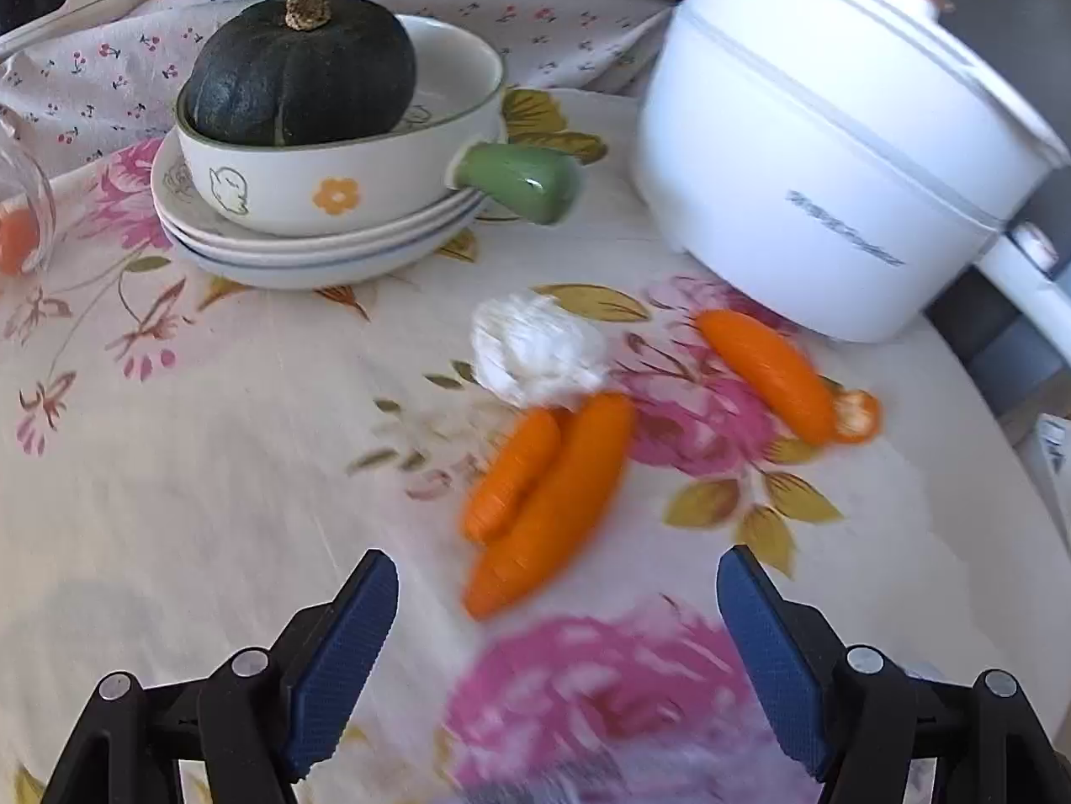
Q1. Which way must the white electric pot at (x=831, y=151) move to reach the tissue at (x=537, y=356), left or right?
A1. left

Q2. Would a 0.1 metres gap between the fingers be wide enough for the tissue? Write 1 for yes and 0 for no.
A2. 1

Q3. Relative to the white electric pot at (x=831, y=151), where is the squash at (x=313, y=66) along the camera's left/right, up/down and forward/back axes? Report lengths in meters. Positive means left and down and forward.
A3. 0.205, -0.017, -0.031

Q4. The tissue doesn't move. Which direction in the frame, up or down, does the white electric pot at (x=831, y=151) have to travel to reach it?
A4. down

